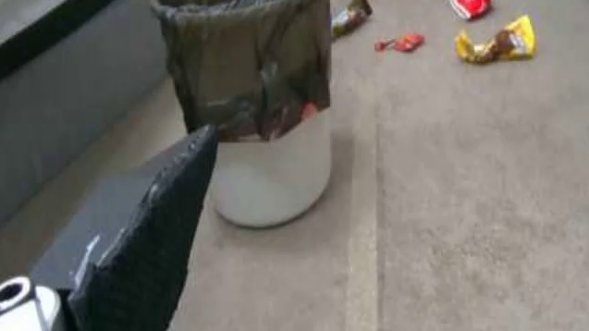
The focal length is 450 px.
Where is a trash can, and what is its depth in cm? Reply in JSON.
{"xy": [246, 17], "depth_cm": 52.7}
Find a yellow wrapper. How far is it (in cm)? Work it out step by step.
Position in the image: (514, 42)
Endpoints: (458, 54), (534, 35)
Size in pixels = √((534 − 458)² + (54 − 35)²) = 78 px
Real size ≈ 17.4 cm
Depth = focal length × real size ÷ size in pixels = 450 × 17.4 ÷ 78 = 100.4 cm
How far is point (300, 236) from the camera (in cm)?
64.4
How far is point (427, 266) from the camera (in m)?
0.579
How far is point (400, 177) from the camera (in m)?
0.726
